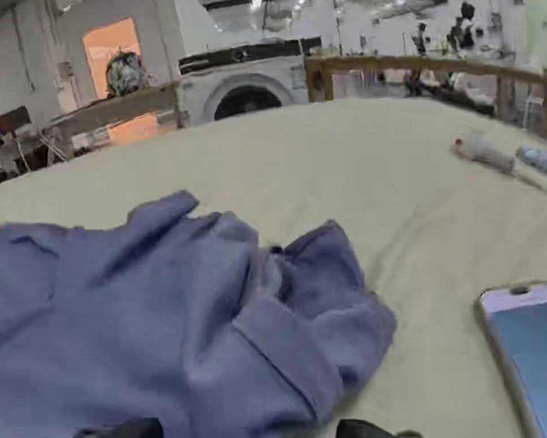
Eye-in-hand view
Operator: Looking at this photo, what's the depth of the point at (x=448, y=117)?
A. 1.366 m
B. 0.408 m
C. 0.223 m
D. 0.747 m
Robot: D
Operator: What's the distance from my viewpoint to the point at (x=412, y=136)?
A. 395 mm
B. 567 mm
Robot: B
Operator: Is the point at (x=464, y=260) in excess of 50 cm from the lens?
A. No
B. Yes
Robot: A
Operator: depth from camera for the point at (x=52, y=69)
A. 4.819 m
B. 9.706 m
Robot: A
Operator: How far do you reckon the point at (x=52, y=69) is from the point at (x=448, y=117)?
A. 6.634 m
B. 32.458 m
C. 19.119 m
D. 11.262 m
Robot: A
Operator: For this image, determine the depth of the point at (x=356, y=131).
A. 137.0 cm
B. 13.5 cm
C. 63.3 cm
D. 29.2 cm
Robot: C
